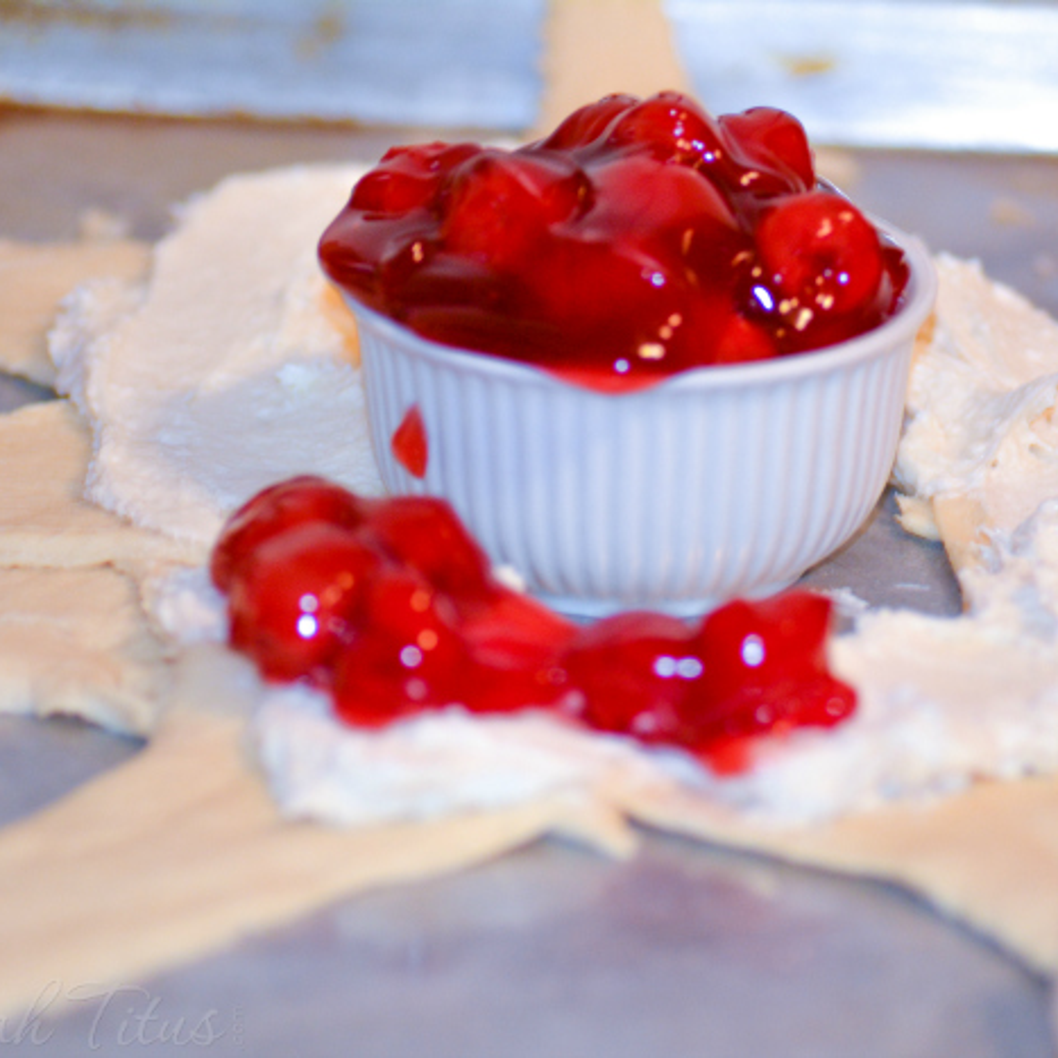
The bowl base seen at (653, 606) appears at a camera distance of 13.7 inches.
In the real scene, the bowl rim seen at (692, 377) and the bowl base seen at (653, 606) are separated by 1.8 inches, point to point.
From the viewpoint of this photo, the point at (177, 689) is 12.8 inches away.
